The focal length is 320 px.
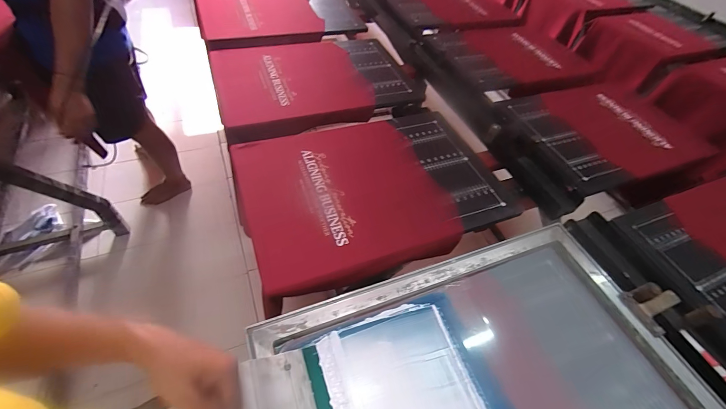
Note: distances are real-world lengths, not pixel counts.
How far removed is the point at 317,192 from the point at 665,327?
69.4 centimetres

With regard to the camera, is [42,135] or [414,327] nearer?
[414,327]

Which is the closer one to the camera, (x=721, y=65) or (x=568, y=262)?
(x=568, y=262)

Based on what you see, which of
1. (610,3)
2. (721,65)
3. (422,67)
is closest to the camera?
(422,67)

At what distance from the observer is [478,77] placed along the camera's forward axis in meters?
1.08

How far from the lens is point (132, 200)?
1520mm

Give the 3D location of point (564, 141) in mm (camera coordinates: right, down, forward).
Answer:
(579, -180, 914)

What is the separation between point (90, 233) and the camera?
4.500ft

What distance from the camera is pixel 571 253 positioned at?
643mm

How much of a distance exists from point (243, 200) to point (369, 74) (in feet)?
2.11

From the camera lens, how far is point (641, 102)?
4.613ft

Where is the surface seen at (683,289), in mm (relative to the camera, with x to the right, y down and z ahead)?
(651, 172, 646)

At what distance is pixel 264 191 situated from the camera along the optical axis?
708 mm

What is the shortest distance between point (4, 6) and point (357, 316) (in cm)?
144.1

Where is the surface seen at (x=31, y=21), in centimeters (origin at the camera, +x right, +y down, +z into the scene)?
(-86.8, -47.9, 83.1)

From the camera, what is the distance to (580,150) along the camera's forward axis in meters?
0.93

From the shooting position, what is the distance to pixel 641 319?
56.7 cm

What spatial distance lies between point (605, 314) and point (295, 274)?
1.896 feet

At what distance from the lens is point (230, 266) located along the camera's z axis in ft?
4.70

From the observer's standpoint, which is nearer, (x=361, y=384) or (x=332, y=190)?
(x=361, y=384)

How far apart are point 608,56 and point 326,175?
1.41m

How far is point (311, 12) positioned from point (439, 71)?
617mm

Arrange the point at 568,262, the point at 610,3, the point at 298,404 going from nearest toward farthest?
the point at 298,404, the point at 568,262, the point at 610,3
